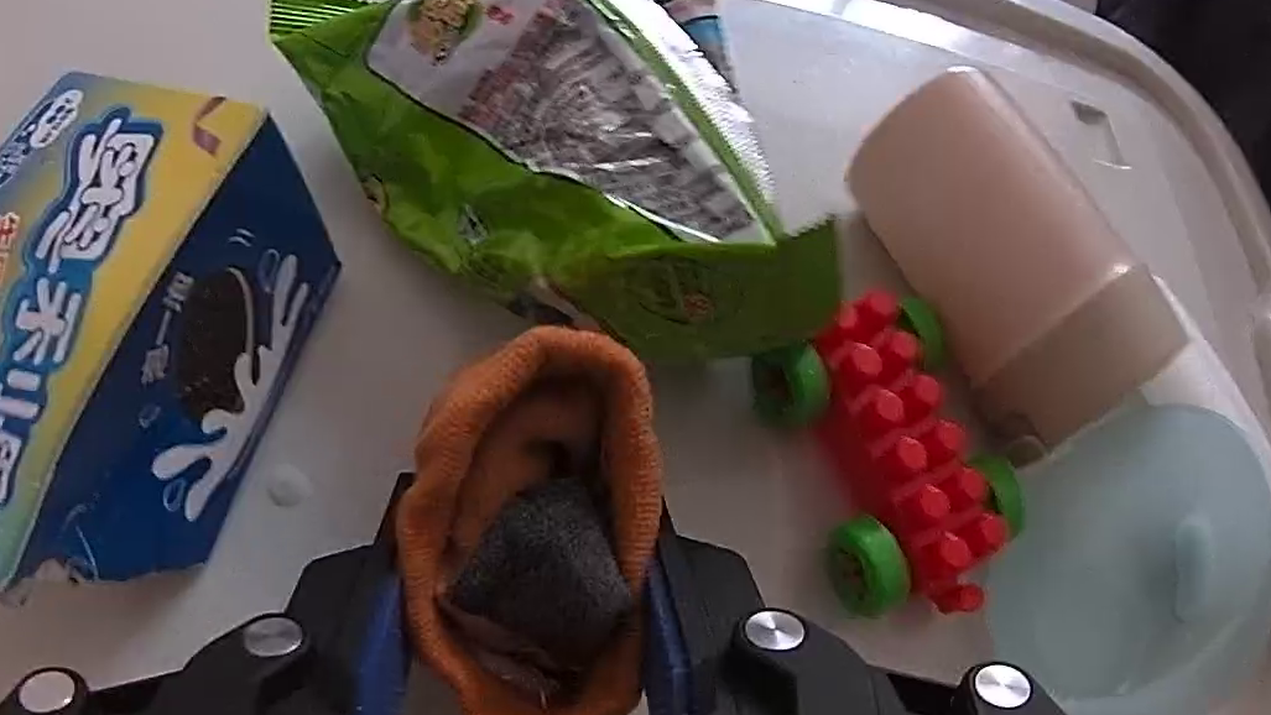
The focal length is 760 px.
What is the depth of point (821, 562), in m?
0.133
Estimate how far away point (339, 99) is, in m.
0.150
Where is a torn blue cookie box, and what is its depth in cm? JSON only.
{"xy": [125, 329], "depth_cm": 9.6}
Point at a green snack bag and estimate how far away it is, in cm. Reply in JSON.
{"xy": [571, 168], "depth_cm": 12.3}
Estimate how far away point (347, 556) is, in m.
0.095
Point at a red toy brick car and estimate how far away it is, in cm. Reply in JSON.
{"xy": [892, 440], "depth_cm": 12.8}
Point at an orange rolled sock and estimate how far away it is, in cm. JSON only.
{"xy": [540, 539], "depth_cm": 9.2}
